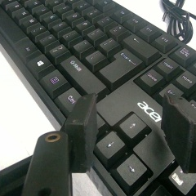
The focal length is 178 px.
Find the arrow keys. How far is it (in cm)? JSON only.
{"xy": [121, 148], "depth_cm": 10.8}
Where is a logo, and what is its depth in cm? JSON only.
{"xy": [149, 111], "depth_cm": 12.5}
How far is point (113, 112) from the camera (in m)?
0.125
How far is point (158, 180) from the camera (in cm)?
10.2
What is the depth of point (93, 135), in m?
0.086
